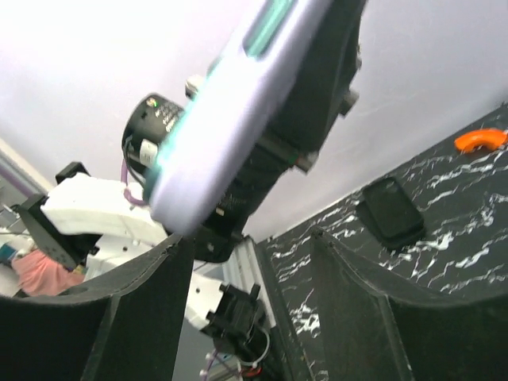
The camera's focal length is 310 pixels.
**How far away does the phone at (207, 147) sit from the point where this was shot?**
Around 66 mm

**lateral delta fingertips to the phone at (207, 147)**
Left by 8 mm

